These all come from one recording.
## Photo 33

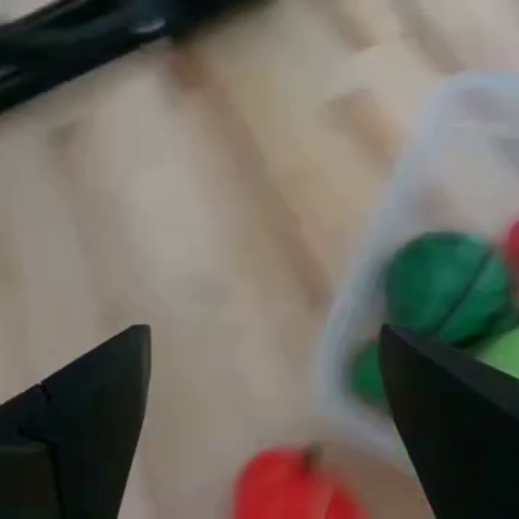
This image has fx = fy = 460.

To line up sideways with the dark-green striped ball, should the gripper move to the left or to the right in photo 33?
right
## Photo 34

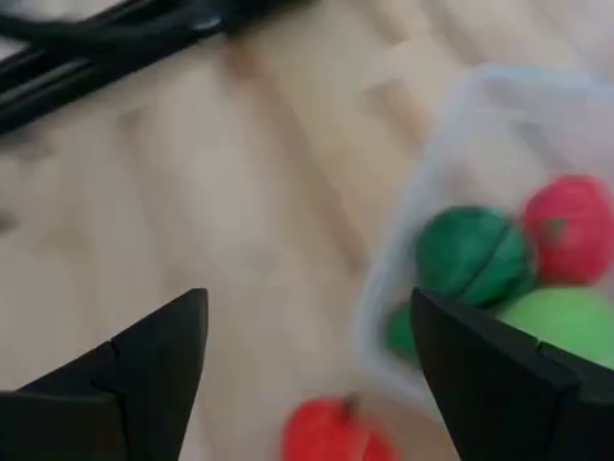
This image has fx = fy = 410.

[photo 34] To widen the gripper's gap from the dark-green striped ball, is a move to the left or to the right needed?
left
